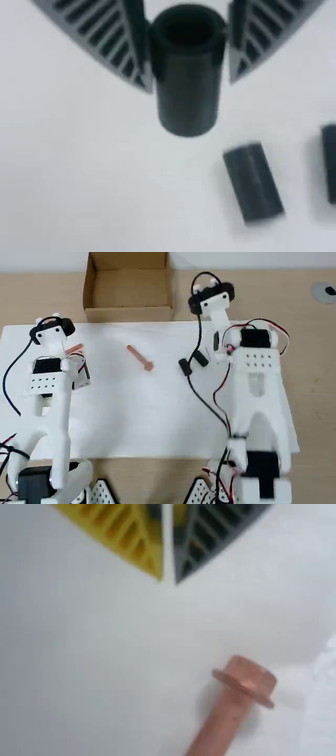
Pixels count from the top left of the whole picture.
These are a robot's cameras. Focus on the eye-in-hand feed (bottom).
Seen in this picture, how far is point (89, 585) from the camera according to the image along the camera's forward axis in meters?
0.183

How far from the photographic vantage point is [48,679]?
0.190 m

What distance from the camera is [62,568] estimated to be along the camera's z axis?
0.601 feet

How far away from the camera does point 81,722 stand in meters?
0.191

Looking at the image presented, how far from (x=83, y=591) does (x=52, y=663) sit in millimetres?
62

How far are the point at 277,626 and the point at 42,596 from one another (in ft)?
0.597

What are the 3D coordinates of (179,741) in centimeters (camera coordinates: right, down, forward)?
(0.9, 8.8, 19.0)

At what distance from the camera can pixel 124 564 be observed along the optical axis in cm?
18.1

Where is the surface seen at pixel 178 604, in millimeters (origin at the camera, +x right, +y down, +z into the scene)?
(8, -21, 182)

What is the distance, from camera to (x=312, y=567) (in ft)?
0.576

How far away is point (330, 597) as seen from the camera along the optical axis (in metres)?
0.177

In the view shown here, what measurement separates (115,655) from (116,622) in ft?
0.088

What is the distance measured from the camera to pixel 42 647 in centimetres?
18.8

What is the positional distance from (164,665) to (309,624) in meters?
0.113
